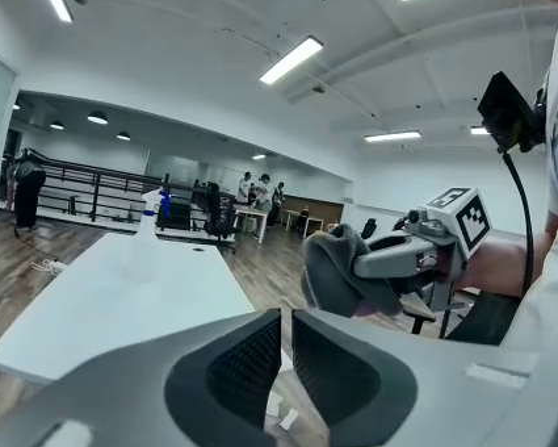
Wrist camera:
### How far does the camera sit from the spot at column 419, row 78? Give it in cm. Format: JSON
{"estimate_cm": 220.2}

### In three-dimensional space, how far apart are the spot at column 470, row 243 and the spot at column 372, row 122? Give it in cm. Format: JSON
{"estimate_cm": 470.8}

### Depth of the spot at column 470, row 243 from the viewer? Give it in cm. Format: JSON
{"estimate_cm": 16.7}

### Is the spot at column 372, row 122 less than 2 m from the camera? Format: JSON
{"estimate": false}

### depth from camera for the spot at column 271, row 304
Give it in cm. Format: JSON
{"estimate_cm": 207.8}

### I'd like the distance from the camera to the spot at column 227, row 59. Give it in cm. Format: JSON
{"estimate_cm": 295.8}

